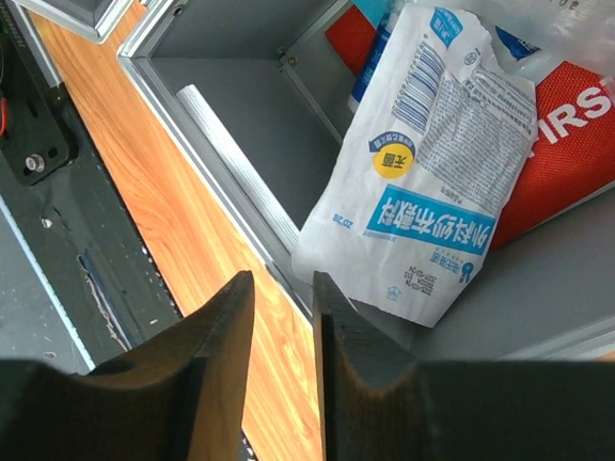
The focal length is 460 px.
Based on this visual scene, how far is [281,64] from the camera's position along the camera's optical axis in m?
0.25

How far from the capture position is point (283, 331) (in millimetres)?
314

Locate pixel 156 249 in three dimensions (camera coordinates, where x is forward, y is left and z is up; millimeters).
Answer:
(335, 111, -14)

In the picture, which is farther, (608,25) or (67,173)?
(67,173)

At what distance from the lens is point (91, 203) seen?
13.57 inches

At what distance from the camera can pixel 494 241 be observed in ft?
0.75

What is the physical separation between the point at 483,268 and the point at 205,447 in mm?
181

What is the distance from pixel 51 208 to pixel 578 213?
0.36 metres

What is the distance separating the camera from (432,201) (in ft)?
0.57

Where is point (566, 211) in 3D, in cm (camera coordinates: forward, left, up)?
(21.4, -12.1, 0.9)

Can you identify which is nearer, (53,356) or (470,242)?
(470,242)

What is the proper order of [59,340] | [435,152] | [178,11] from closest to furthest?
1. [178,11]
2. [435,152]
3. [59,340]

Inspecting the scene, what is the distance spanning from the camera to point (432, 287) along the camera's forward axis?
187mm

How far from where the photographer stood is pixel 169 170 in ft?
1.01

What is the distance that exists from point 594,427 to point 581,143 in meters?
0.20

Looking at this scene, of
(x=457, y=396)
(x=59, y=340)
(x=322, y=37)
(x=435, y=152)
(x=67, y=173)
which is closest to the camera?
(x=457, y=396)

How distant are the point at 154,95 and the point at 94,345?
0.31m

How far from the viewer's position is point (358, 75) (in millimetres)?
227

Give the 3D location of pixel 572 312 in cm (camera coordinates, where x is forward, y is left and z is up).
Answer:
(13.8, -7.9, -2.4)

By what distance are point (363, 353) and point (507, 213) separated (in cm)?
16.8

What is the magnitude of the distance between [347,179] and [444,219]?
0.05m

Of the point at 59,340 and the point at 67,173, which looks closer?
the point at 67,173

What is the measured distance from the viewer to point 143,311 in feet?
1.18
